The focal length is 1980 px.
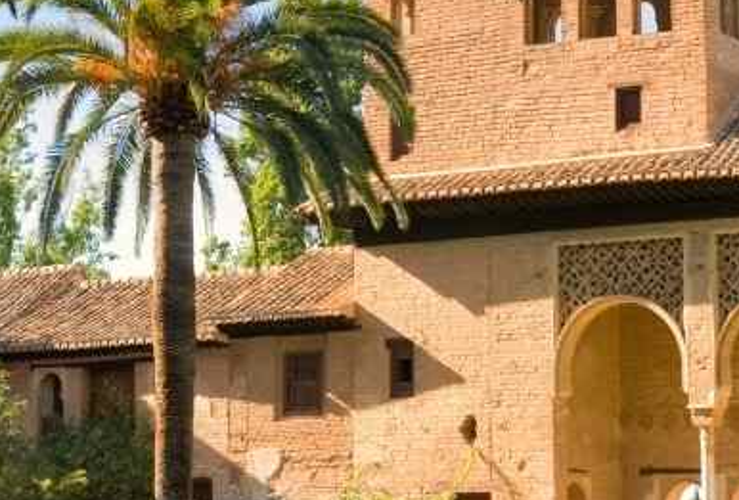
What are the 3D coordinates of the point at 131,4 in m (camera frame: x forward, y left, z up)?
(21.22, 2.53, 2.60)

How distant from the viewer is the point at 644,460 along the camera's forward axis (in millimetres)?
28310

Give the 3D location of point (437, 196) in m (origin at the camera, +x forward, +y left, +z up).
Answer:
(26.37, -0.91, 0.71)

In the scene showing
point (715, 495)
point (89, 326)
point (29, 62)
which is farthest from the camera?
point (89, 326)

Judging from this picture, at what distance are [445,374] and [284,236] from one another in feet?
52.1

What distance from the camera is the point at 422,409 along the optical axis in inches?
1066

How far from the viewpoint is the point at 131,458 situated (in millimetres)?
29604

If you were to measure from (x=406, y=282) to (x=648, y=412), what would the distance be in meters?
4.08

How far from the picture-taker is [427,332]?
27.2 meters

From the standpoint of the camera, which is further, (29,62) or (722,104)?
(722,104)

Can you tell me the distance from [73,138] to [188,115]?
132cm

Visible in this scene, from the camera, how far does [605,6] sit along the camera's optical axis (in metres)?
27.4

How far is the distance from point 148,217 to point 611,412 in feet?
26.7

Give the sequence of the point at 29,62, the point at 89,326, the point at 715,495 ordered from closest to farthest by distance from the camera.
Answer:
the point at 29,62 < the point at 715,495 < the point at 89,326

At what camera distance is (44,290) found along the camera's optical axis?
34.1 metres

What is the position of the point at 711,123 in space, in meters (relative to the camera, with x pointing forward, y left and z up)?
(25.56, -4.45, 1.65)

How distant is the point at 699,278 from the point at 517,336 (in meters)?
2.71

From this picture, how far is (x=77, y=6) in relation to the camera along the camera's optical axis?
68.8ft

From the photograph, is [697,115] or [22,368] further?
[22,368]

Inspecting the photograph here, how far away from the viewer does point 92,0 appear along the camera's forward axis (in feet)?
69.0

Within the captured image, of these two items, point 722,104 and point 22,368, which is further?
point 22,368

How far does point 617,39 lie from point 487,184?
8.68ft

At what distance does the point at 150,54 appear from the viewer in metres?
21.3
